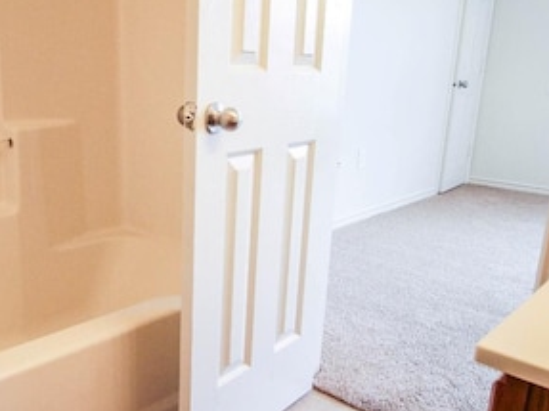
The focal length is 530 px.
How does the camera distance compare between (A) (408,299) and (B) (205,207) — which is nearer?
(B) (205,207)

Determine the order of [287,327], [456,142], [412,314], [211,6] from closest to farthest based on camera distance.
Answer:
[211,6], [287,327], [412,314], [456,142]

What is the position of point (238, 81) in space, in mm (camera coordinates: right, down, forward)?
(-86, -273, 1169)

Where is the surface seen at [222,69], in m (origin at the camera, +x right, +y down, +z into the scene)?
(-0.12, -0.29, 1.12)

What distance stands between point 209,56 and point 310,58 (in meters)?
0.41

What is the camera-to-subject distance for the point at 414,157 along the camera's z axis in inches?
166

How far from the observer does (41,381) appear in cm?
112

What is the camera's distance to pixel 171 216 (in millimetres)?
1972

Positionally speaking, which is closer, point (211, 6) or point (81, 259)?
point (211, 6)

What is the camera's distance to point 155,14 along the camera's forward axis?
6.10 ft

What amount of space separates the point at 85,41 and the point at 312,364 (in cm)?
140

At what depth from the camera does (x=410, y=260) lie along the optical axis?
10.0ft

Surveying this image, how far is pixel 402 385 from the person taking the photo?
72.5 inches

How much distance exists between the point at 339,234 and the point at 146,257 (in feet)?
5.53

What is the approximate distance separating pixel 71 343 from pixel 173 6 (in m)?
1.20

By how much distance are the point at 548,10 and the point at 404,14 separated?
1597 millimetres

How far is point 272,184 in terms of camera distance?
1.35 metres

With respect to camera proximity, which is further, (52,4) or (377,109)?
(377,109)

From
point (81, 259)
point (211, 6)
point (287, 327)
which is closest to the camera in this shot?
point (211, 6)

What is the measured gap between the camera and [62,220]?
74.3 inches

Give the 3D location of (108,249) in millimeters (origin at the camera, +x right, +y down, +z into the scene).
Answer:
(-655, 173, 1988)

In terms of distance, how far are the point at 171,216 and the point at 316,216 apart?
644 mm

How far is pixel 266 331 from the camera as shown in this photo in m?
1.47
